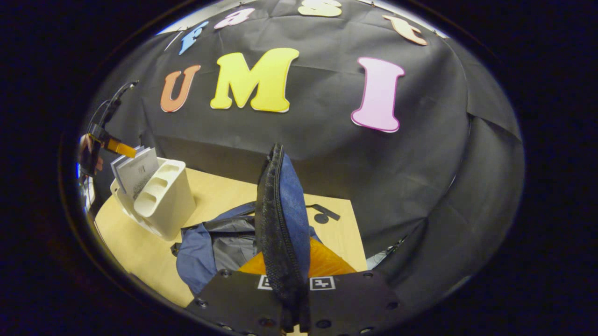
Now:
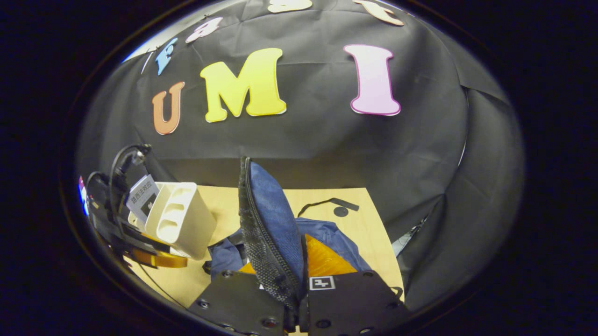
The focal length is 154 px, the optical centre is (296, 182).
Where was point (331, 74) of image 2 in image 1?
[339, 83]
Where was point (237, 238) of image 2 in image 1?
[212, 225]
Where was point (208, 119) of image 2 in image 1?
[212, 105]
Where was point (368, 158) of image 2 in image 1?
[357, 170]
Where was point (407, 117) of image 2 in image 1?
[404, 137]
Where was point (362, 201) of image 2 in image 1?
[344, 212]
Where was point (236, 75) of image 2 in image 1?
[250, 68]
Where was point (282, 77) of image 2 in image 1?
[292, 78]
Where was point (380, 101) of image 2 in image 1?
[380, 116]
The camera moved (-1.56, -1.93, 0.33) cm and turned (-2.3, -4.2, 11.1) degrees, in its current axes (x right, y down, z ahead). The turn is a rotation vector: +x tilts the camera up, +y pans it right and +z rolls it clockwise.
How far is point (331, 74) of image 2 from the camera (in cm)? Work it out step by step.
Same point in image 1: (339, 83)
Lens distortion: too large to triangulate
Estimated depth ≈ 37.8 cm
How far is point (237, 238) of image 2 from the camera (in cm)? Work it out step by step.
Same point in image 1: (212, 225)
Lens distortion: too large to triangulate
Estimated depth ≈ 39.8 cm
